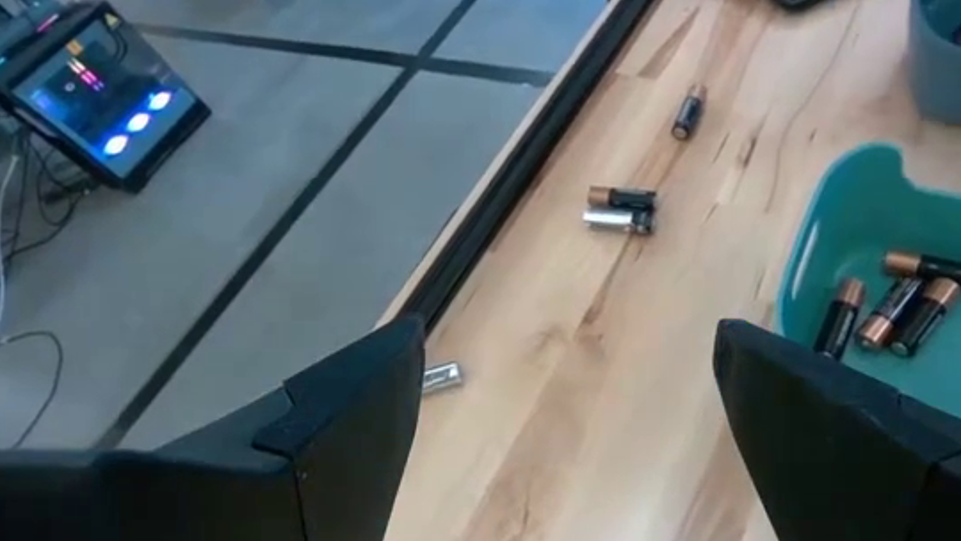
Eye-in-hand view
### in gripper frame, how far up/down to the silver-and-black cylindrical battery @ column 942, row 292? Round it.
0.07m down.

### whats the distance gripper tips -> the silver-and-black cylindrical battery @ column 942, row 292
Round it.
0.29m.

